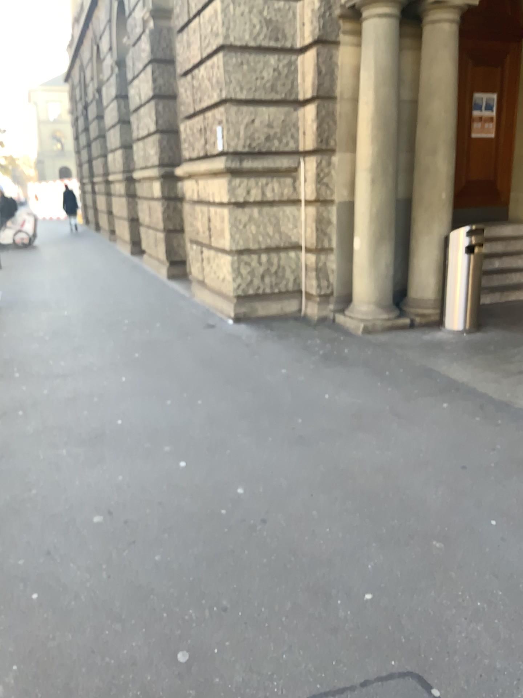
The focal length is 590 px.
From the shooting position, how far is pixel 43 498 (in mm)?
2936

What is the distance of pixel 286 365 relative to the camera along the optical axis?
4.89 metres

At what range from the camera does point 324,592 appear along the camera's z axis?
225cm

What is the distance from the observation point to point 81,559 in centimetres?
246

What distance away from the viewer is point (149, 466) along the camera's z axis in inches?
129

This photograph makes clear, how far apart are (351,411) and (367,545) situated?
1500 millimetres

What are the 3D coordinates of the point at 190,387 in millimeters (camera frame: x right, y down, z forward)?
(-528, 347, 4441)

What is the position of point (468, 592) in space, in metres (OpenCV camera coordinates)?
(0.80, 0.96, 2.25)

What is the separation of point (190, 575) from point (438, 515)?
119 centimetres

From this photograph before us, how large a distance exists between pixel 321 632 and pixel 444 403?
2.32 m

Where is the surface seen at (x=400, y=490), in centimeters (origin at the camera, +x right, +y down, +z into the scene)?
(71, 76, 296)

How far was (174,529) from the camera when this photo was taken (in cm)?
267

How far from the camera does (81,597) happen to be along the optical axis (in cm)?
223

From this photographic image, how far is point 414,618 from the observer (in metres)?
2.11

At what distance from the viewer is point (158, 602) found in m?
2.20

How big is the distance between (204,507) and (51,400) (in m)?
1.90

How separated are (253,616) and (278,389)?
7.66ft

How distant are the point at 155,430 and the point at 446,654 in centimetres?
224
